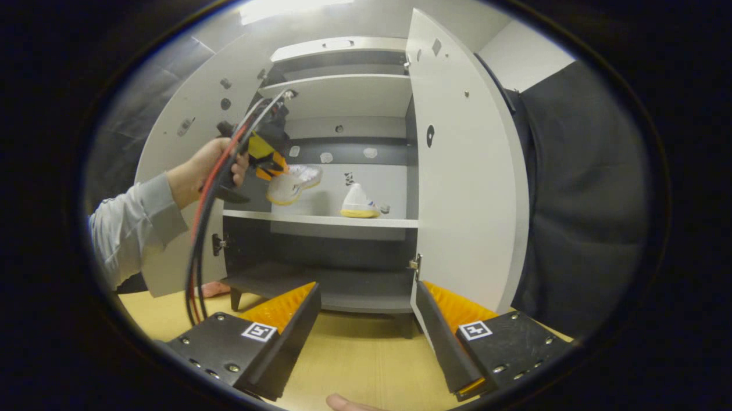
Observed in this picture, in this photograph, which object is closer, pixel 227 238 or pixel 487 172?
pixel 487 172

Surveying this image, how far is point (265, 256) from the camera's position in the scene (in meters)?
0.572

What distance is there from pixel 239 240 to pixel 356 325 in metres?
0.425

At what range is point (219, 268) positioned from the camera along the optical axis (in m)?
0.330

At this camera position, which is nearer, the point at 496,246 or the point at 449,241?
the point at 496,246

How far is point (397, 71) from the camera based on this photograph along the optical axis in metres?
0.512

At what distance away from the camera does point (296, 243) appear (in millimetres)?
595

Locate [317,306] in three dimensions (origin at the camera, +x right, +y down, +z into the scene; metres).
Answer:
(-0.040, 0.093, 0.127)

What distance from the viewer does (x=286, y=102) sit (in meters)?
0.522

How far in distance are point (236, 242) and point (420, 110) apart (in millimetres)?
584

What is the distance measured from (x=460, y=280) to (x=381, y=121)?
660 millimetres

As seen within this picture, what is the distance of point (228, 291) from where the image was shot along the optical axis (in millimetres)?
451

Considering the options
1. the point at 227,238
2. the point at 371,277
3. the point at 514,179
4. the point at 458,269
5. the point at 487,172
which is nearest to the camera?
the point at 514,179

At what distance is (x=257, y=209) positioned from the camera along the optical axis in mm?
551

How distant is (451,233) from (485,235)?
6.8cm

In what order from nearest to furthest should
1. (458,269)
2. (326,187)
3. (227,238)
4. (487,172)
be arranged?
(487,172) < (458,269) < (227,238) < (326,187)

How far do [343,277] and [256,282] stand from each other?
245 mm

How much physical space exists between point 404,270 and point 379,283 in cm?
13.8

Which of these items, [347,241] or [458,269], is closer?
[458,269]

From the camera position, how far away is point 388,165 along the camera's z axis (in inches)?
24.71

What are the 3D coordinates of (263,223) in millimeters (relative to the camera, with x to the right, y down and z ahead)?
(-354, 68, 567)

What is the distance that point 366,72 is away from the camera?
0.533 metres

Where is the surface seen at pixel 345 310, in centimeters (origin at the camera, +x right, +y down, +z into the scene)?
(-4.4, 24.4, 32.4)
